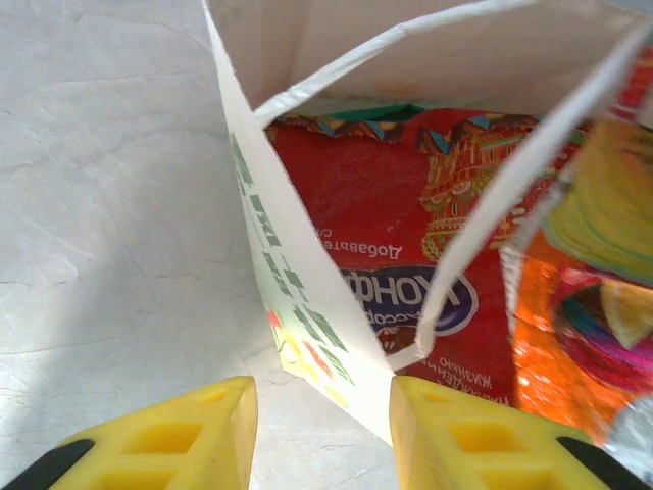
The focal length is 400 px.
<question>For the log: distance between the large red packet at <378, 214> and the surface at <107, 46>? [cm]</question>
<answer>approx 26.5 cm</answer>
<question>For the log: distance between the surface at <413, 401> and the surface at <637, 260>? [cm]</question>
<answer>approx 6.4 cm</answer>
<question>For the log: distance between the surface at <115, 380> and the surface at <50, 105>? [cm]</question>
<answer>approx 21.6 cm</answer>
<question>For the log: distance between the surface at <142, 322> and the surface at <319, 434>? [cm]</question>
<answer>approx 18.5 cm</answer>
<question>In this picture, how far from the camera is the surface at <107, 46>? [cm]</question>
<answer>Somewhere near 30.9 cm.</answer>
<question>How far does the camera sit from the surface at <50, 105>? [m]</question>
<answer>0.298 m.</answer>
